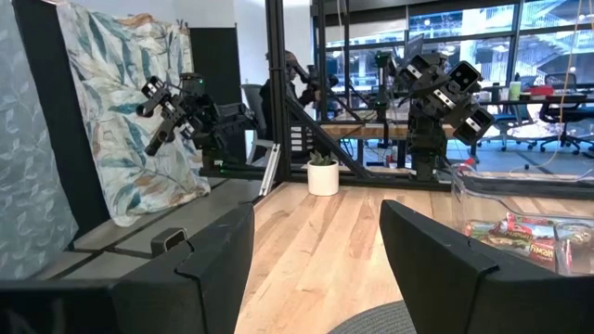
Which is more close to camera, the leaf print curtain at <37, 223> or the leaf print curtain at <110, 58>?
The leaf print curtain at <37, 223>.

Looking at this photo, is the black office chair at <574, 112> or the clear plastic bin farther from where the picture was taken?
The black office chair.

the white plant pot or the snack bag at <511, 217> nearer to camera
The snack bag.

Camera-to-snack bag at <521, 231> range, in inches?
16.8 in.

